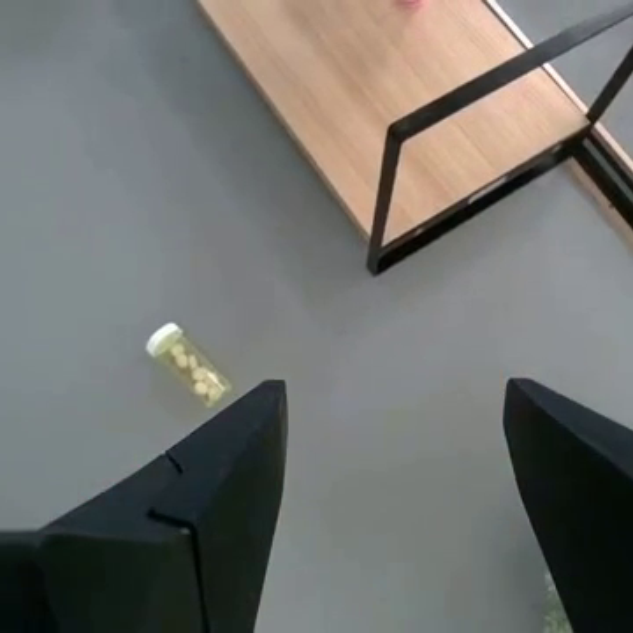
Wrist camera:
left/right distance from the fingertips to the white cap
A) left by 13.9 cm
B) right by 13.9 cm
A
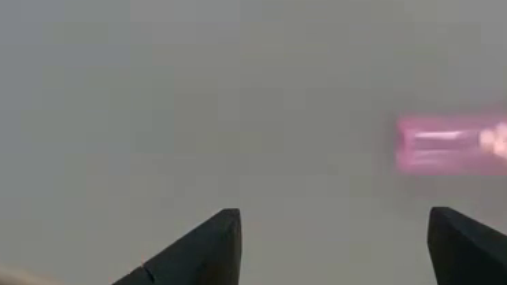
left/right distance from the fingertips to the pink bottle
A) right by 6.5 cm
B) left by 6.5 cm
A
